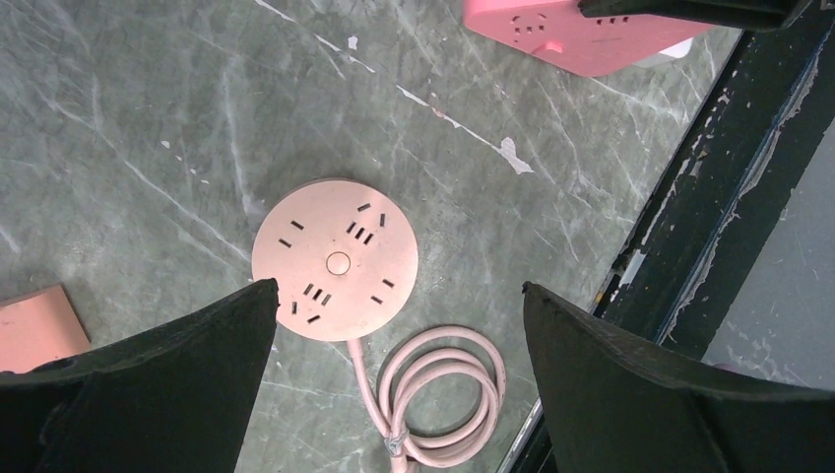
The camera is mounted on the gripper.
Operator: Moving from the round pink socket hub to the long pink block at pixel [41, 332], does the horizontal pixel coordinate increase?
Robot: No
Operator: As the camera sees it, are both 'the gripper isn't right of the long pink block at pixel [41, 332]' and 'the long pink block at pixel [41, 332] isn't left of the gripper' true?
Robot: No
Operator: After rotating the image 180 degrees, would the round pink socket hub be shown higher than the long pink block at pixel [41, 332]?
Robot: No
